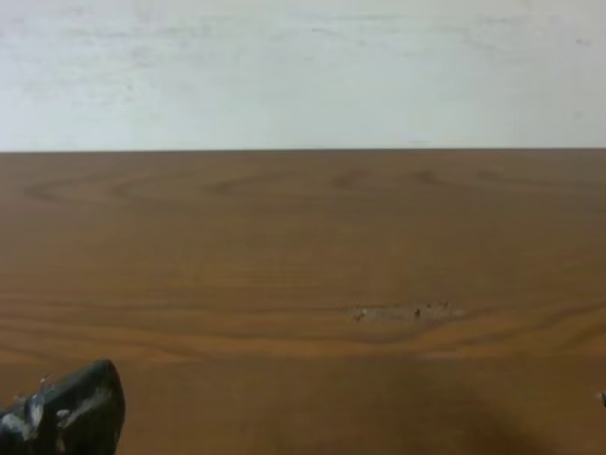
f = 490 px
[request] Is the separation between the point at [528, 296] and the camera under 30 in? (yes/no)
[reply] Yes.
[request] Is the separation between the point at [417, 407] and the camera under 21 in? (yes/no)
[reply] Yes.
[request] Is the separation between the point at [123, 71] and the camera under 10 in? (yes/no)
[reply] No.
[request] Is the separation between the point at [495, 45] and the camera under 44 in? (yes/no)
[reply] Yes.
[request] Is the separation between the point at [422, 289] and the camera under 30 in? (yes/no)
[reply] Yes.
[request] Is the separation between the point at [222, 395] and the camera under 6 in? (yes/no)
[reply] No.
